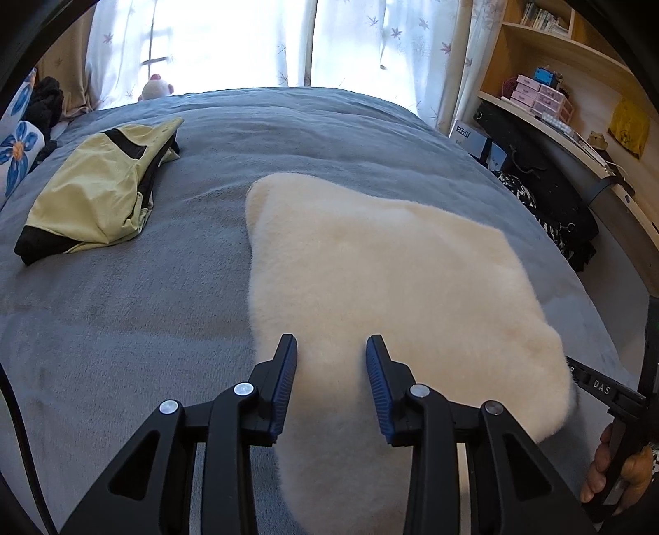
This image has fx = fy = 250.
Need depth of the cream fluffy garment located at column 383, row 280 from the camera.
16.6 centimeters
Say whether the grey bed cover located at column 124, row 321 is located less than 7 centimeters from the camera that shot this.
No
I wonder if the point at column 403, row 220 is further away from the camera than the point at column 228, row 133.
No
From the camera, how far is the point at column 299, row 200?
21.4 centimeters
